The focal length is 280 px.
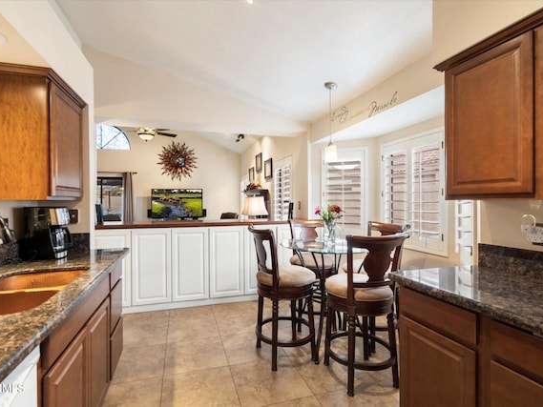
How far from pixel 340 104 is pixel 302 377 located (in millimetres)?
2975

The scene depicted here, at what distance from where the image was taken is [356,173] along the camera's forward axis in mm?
4021

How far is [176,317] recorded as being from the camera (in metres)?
3.18

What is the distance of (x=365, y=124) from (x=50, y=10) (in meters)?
2.92

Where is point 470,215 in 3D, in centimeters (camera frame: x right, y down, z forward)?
(169, 11, 248)

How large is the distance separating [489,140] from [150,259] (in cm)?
328

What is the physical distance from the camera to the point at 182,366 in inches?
88.2

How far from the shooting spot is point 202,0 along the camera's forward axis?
2301 mm

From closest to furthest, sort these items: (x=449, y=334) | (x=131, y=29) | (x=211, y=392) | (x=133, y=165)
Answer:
(x=449, y=334) → (x=211, y=392) → (x=131, y=29) → (x=133, y=165)

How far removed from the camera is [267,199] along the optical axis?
18.6ft

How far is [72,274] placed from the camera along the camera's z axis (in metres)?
1.70

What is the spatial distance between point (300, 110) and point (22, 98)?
302cm

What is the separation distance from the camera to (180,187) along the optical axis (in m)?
8.34

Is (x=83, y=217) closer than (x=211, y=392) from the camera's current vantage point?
No

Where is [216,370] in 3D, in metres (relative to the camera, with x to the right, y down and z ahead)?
(-0.43, 1.30, 2.19)

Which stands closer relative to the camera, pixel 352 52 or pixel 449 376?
pixel 449 376

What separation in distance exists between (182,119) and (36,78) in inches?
83.9

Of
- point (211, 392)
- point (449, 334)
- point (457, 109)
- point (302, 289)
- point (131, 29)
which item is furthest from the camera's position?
point (131, 29)

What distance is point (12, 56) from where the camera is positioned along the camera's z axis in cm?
152

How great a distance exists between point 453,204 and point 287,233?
1930mm

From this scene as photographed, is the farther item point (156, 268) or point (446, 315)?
point (156, 268)

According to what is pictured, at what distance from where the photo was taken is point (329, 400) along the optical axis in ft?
6.16

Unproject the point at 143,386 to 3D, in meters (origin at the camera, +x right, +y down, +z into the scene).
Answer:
(-0.92, 1.31, 1.99)
